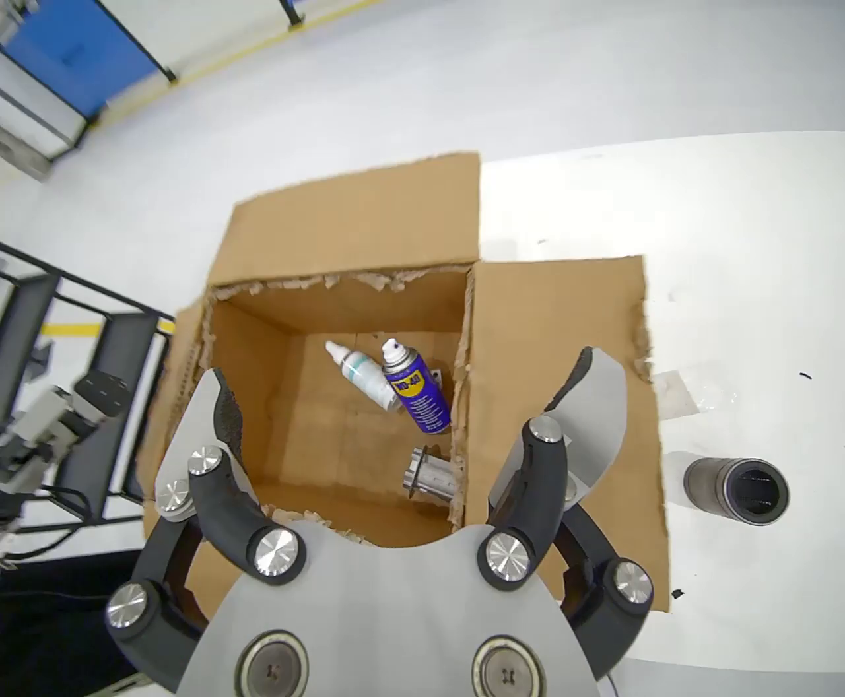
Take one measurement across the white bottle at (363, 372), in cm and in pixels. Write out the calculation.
True span ~ 4.0 cm
Opposite edges: (353, 385), (374, 361)
Span in pixels = sqrt((374 - 353)**2 + (385 - 361)**2) = 32 px
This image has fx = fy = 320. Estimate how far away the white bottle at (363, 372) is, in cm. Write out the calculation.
Distance = focal length * true span / span in pixels = 320 * 4.0 / 32 = 40.0 cm
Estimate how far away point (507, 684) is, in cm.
4.5
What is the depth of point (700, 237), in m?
0.36
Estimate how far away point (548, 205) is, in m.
0.44
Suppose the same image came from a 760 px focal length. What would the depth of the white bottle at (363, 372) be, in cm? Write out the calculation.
Distance = focal length * true span / span in pixels = 760 * 4.0 / 32 = 95.0 cm
